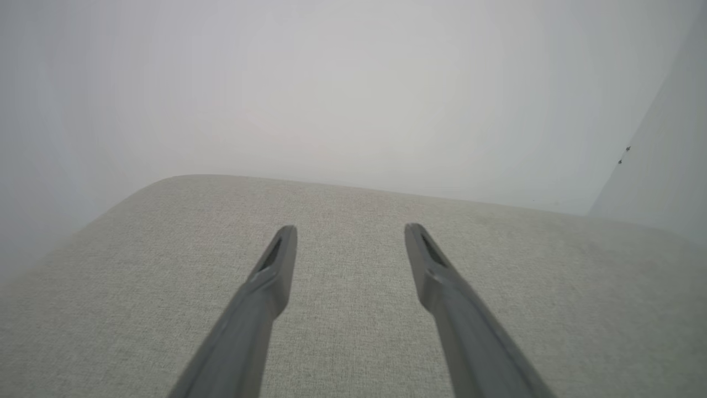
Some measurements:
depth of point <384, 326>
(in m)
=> ~0.240 metres
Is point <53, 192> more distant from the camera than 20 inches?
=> yes
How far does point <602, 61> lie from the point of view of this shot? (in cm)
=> ~56.8 centimetres
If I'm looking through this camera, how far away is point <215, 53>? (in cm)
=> ~53.4 centimetres
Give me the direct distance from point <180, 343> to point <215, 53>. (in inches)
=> ~20.7 inches
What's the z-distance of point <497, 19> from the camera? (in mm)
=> ~525 millimetres
